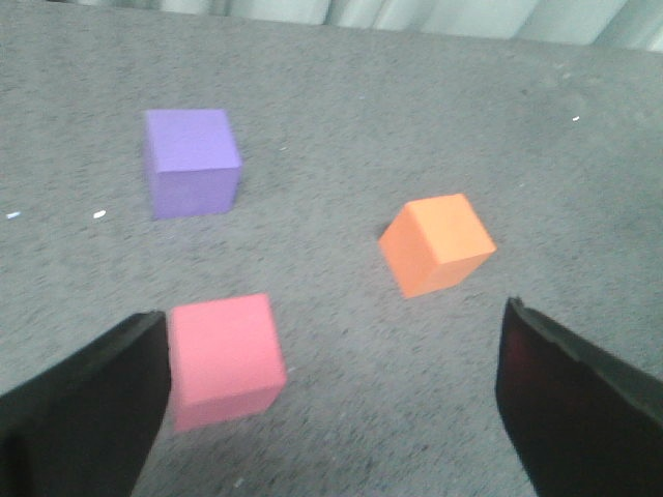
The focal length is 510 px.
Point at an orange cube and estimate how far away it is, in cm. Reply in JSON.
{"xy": [436, 242], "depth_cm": 39.6}
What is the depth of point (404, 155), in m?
0.532
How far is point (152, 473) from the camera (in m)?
0.305
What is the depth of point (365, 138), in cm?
52.9
